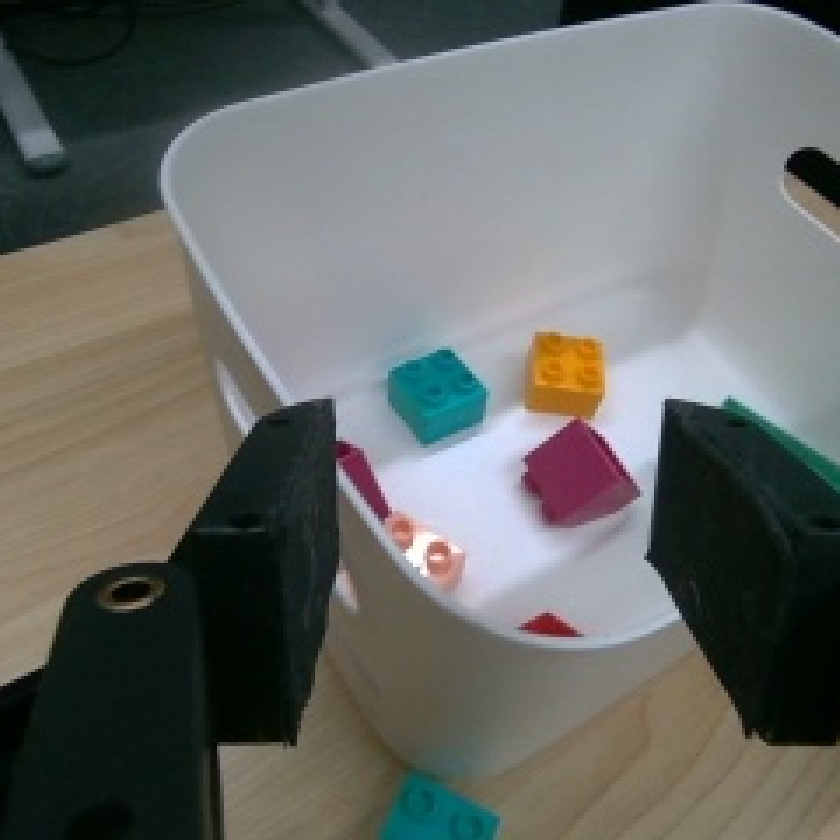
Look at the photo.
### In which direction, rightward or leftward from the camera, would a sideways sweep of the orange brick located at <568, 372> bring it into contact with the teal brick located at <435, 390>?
Leftward.

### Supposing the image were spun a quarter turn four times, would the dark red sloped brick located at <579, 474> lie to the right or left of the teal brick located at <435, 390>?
Right.

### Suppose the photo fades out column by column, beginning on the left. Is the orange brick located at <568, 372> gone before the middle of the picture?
No.

